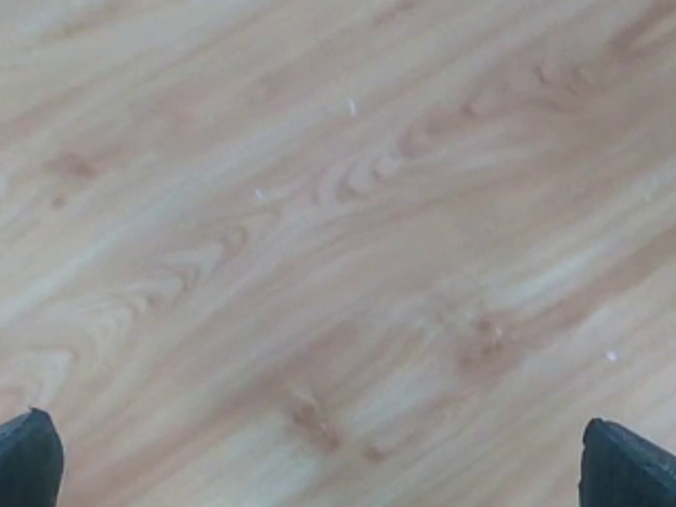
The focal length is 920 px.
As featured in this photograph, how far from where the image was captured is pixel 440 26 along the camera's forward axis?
18.86 inches

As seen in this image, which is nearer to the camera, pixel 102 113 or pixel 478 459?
pixel 478 459

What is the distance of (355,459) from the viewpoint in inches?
16.13

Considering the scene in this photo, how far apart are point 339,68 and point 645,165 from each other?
159mm

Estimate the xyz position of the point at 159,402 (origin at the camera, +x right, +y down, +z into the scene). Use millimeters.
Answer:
(-84, 70, 426)

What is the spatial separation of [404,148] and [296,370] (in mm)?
123

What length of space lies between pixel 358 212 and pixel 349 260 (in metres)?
0.025

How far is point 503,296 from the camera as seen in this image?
42.9 centimetres

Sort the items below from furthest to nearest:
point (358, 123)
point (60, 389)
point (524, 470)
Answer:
point (358, 123), point (60, 389), point (524, 470)

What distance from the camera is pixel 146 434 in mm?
421

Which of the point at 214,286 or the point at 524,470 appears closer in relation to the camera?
the point at 524,470

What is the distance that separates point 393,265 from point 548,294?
7.3 centimetres

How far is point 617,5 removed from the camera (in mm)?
475

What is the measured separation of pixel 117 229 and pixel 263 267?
77 mm

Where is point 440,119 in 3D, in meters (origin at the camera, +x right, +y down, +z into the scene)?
(0.050, -0.066, 0.462)

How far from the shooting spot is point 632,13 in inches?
18.59

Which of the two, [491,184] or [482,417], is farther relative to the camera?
[491,184]

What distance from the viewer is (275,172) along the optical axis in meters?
0.460

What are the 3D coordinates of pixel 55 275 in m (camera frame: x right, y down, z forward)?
(-0.140, 0.011, 0.452)

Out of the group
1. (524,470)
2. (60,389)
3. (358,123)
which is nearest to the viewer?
(524,470)

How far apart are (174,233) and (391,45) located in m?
0.147

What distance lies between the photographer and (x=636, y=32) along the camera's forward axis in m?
0.469

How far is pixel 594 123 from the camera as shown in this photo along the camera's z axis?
455 millimetres
